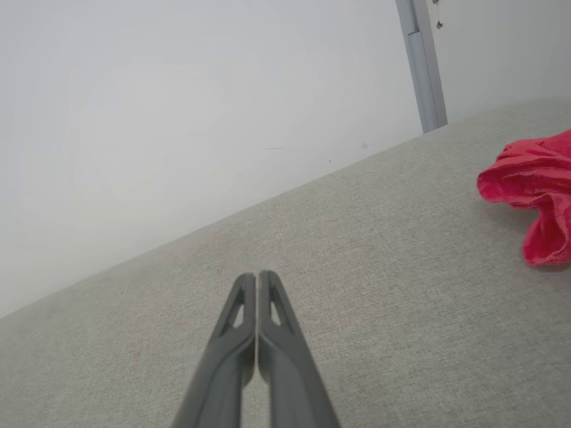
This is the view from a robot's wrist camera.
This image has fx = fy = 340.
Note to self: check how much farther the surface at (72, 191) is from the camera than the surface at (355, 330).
About 36.7cm.
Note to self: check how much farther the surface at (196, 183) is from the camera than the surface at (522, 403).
About 46.2cm.
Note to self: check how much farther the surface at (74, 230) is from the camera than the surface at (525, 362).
About 44.9cm.
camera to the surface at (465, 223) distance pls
About 27.2cm.
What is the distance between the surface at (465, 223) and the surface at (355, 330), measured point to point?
About 12.3cm.
